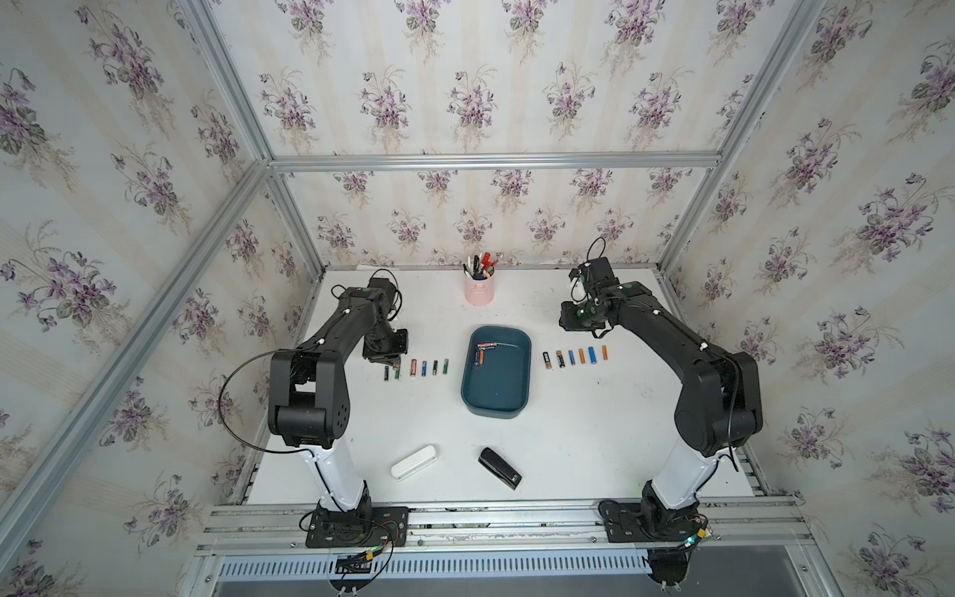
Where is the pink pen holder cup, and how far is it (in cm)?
(478, 294), 109.3 cm
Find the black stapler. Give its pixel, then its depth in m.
(504, 474), 0.786 m
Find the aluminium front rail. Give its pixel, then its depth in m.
(772, 525), 0.755 m
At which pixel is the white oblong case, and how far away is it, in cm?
(402, 468), 78.9 cm
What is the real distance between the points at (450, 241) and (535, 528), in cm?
83.2
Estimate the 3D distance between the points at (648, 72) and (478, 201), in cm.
51.6
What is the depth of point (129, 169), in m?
0.60
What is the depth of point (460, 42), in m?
0.79
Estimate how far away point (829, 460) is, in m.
0.72
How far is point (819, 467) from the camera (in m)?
0.74
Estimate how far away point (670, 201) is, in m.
1.08
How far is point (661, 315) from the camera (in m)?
0.59
